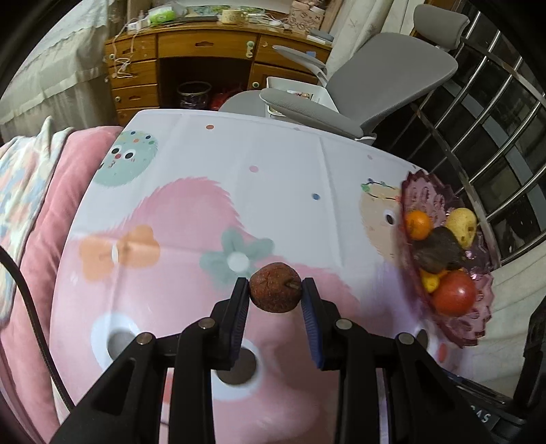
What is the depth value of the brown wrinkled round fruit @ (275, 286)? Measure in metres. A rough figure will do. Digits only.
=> 0.11
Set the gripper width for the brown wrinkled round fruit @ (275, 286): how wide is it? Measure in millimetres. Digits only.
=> 27
